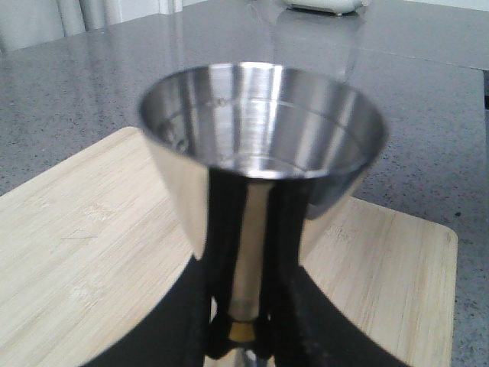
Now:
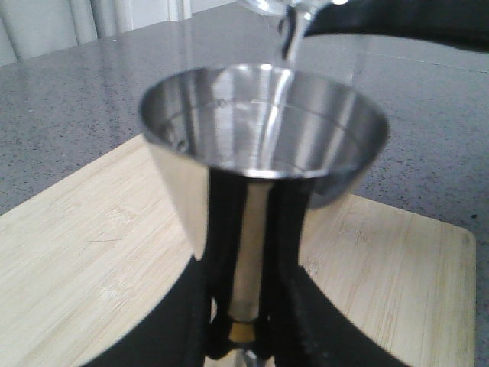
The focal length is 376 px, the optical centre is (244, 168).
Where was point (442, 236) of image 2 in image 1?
[423, 234]
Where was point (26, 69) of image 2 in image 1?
[10, 61]
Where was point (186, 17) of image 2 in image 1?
[176, 10]
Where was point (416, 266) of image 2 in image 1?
[396, 265]
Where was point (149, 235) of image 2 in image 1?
[125, 233]
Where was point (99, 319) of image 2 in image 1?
[68, 319]
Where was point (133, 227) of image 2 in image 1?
[109, 224]
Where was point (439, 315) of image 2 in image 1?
[417, 315]
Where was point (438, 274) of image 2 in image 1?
[418, 273]
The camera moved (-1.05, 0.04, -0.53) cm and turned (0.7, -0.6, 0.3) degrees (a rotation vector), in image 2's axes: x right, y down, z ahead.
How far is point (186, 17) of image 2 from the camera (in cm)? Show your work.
Match in image 1: (176, 10)
Lens distortion: small
With the camera's turn undone = (176, 10) rotated by (-0.7, 0.6, -0.3) degrees = (180, 16)
Disparity in x = 180 − 186 = -6 px, too small to triangulate
Estimated depth ≈ 84.9 cm
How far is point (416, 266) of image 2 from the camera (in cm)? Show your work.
Match in image 1: (396, 265)
Lens distortion: small
With the camera's turn undone = (396, 265) rotated by (-0.7, 0.6, -0.3) degrees = (402, 270)
Disparity in x = 402 − 416 = -14 px
Pixels from centre = 402 − 244 = 158 px
Depth = (focal length × move right − pixels from centre × move ahead) ÷ disparity = (376 × (-1.05) − 158 × (-0.53)) ÷ (-14) = (-394.8 − (-83.74)) ÷ (-14) = -311.06 ÷ (-14) = 22.2 cm
